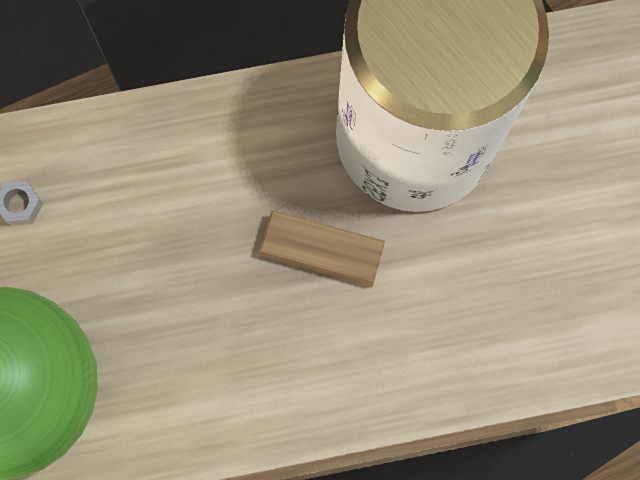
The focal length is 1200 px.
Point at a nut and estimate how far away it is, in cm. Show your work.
Position in the image: (28, 212)
Edges: (19, 182), (22, 224)
Apparent size = √((22 - 19)² + (224 - 182)²) = 42 px
Physical size ≈ 1.7 cm
Distance from the camera = focal length × physical size / apparent size = 1200 × 1.7 / 42 = 48.6 cm
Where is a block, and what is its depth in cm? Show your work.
Position in the image: (322, 248)
Edges: (265, 232), (378, 263)
Apparent size = √((378 - 265)² + (263 - 232)²) = 117 px
Physical size ≈ 4.7 cm
Distance from the camera = focal length × physical size / apparent size = 1200 × 4.7 / 117 = 48.2 cm
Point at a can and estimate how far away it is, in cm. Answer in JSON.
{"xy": [433, 93], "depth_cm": 37.9}
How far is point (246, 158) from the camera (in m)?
0.50
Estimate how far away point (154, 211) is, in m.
0.50
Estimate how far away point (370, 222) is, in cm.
49.6
